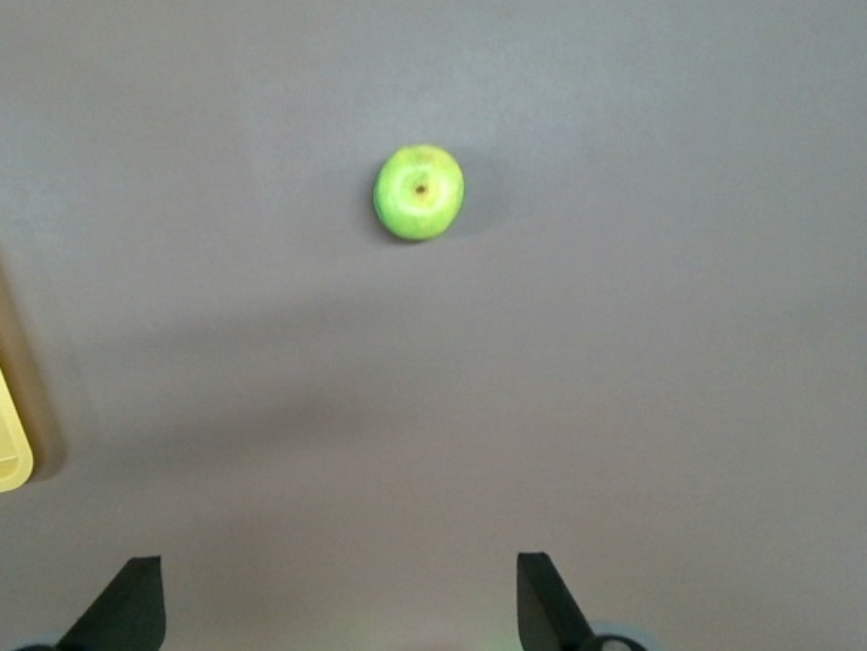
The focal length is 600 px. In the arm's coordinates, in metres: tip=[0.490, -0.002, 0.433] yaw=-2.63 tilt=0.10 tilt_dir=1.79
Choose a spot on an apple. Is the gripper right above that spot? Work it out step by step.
Apple: pixel (419, 192)
Where the gripper would land: (377, 313)
Gap right in the image ≈ 0.038 m
Gap up in the image ≈ 0.111 m
Image right, in the arm's axes = (cos(yaw), sin(yaw)) = (cos(-2.63), sin(-2.63)) = (-0.872, -0.490)
Image up, in the arm's axes = (-sin(yaw), cos(yaw)) = (0.490, -0.872)
Move = gap right · image right + gap up · image up = 0.038 · (-0.872, -0.490) + 0.111 · (0.490, -0.872) = (0.021, -0.115) m
New position = tip + move = (0.490, -0.002) + (0.021, -0.115) = (0.511, -0.117) m
Distance to move = √(0.021² + (-0.115)²) = 0.117 m
Lined up (within 0.02 m)? 0.117 ≥ 0.02, so no
